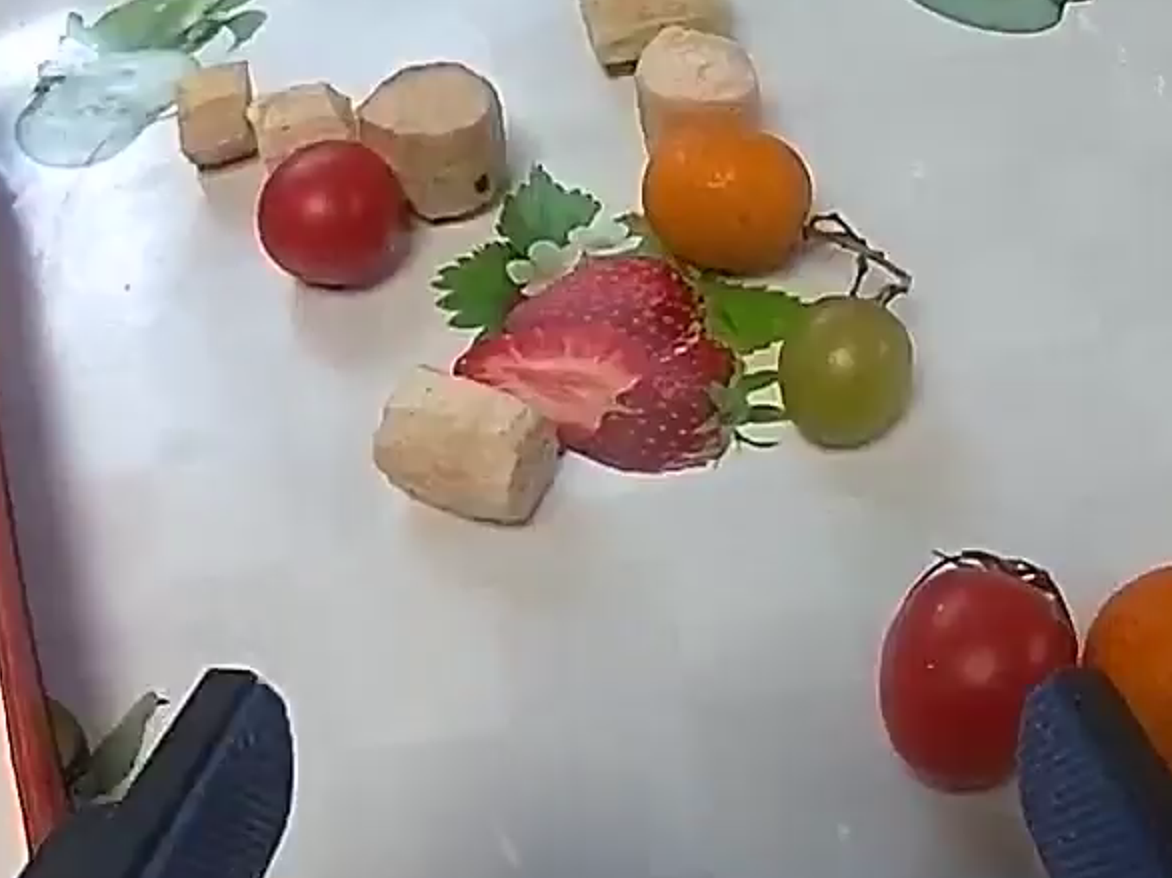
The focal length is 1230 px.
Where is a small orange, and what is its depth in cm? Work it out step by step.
Position in the image: (731, 195)
Endpoints: (645, 177), (808, 218)
Apparent size = √((808 − 645)² + (218 − 177)²) = 168 px
Real size ≈ 3.6 cm
Distance = focal length × real size / apparent size = 1230 × 3.6 / 168 = 26.4 cm
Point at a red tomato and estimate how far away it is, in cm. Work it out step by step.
Position in the image: (987, 627)
Endpoints: (910, 764), (1029, 565)
Apparent size = √((1029 − 910)² + (764 − 565)²) = 232 px
Real size ≈ 3.6 cm
Distance = focal length × real size / apparent size = 1230 × 3.6 / 232 = 19.1 cm
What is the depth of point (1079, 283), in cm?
26.6
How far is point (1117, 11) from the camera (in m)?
0.340
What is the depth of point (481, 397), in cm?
22.3
